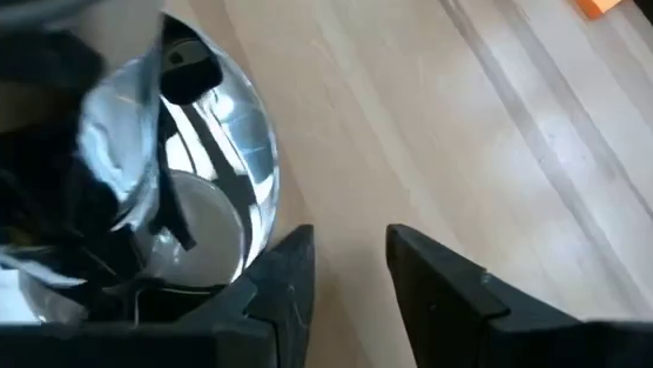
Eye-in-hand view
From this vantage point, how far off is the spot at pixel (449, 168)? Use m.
0.14
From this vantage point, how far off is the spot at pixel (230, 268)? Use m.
0.10
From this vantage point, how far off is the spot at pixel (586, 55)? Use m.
0.21
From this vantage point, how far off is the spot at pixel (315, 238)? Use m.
0.11
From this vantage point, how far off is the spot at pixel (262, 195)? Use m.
0.11
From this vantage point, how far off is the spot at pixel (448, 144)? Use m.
0.14
